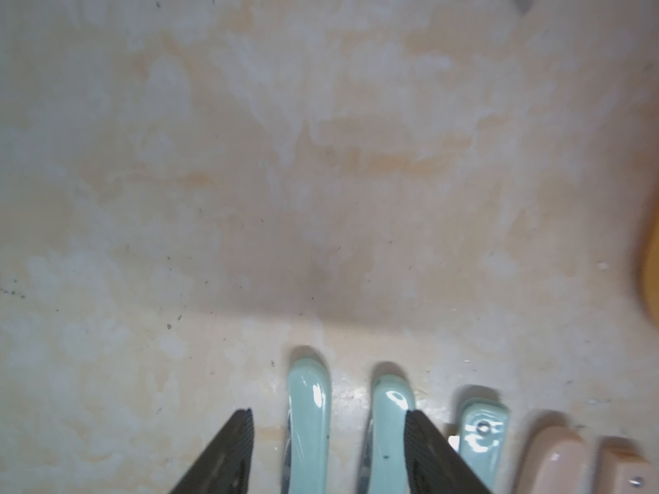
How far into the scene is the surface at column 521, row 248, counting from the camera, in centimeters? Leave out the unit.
13.5
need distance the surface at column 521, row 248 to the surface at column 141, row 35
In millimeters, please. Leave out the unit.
204
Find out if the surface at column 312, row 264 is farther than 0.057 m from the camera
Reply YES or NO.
YES
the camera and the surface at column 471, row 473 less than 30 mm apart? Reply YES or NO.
NO
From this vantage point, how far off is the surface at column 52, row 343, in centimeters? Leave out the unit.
14.7
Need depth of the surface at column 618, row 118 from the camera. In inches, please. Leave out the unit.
5.1
